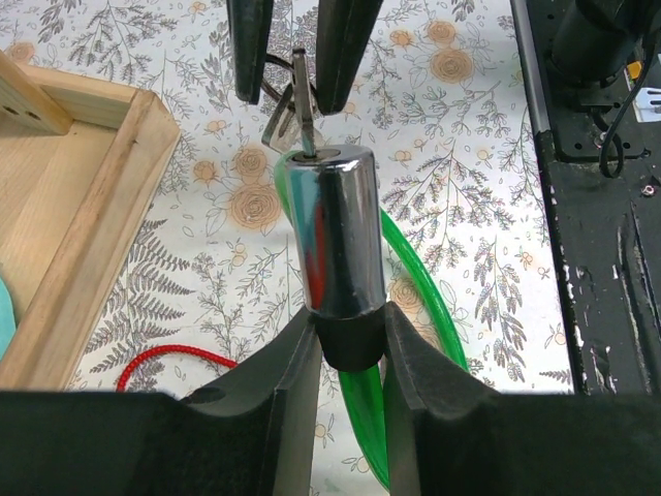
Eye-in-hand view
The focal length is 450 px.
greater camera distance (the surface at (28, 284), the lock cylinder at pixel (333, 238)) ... the surface at (28, 284)
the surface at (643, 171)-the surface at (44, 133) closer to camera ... the surface at (643, 171)
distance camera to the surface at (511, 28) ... 0.41 m
